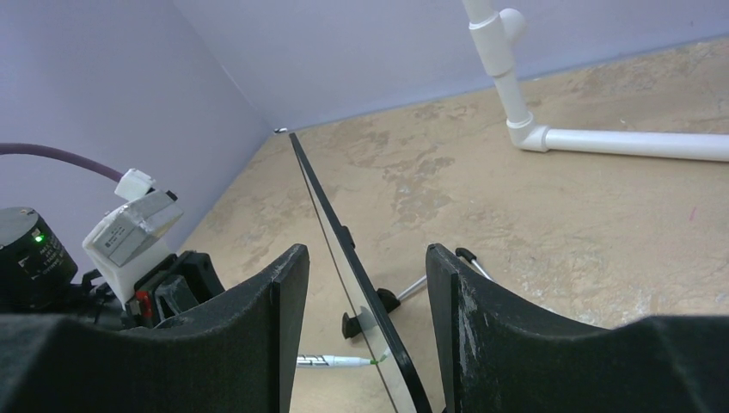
Tell me which of the surface at x=508, y=155 and the surface at x=129, y=313 sits nearer to the lens. Answer in a sentence. I'd say the surface at x=129, y=313.
Estimate the real-world distance between the surface at x=129, y=313 and the surface at x=326, y=103. In centimetres, please. Round it. Tell me briefly. About 73 centimetres apart.
Out of the surface at x=308, y=343 and the surface at x=378, y=163, which is closer in? Answer in a sentence. It's the surface at x=308, y=343.
Which is farther out, the surface at x=310, y=364 or the surface at x=326, y=103? Answer in a sentence. The surface at x=326, y=103, it's more distant.
What distance is there between the surface at x=378, y=163 and the surface at x=310, y=364 in centimetres? Round it. Answer in a sentence. It comes to 36 centimetres.
please estimate depth for the surface at x=644, y=91
In centimetres, please. Round it. Answer in a sentence. The depth is 47 centimetres.
how far is it the surface at x=508, y=155 to the surface at x=644, y=91
In centimetres, please. Round it. Tell me briefly. approx 18 centimetres
